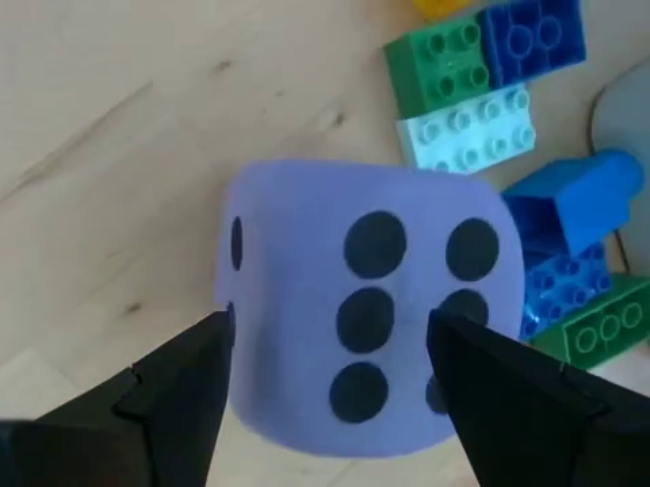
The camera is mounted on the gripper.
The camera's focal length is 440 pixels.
<question>Find the depth of the spot at pixel x=520, y=433. (Unit: centimetres) Reply in plain English.</question>
<answer>The depth is 7.3 cm.</answer>
<question>Find the depth of the purple die at x=371, y=318. (Unit: centimetres) Reply in plain English.</question>
<answer>The depth is 10.4 cm.</answer>
<question>Find the depth of the spot at pixel x=102, y=156. (Unit: centimetres) Reply in plain English.</question>
<answer>The depth is 14.7 cm.</answer>
<question>Find the depth of the spot at pixel x=256, y=263. (Unit: centimetres) Reply in plain English.</question>
<answer>The depth is 10.4 cm.</answer>
<question>Find the depth of the spot at pixel x=329, y=117. (Unit: centimetres) Reply in plain English.</question>
<answer>The depth is 17.8 cm.</answer>
